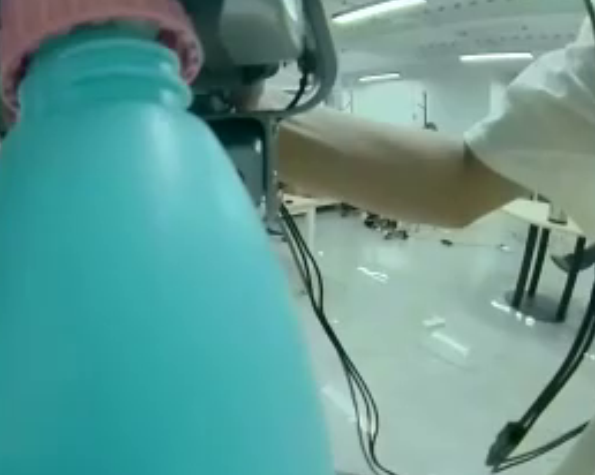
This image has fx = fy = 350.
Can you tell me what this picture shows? A teal bottle with a pink cap fills the left side up close, with a person's arm, dark cables and a shiny-floored room with tables behind it.
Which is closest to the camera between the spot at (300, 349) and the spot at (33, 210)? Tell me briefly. The spot at (33, 210), it seems.
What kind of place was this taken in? A bright indoor workspace or lab
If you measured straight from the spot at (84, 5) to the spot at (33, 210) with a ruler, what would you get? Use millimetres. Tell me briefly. That's roughly 50 millimetres.
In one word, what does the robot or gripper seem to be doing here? Grasping
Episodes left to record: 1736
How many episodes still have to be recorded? 1736 episodes
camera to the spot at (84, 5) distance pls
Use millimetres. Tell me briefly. Maybe 63 millimetres.
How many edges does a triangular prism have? Nine edges
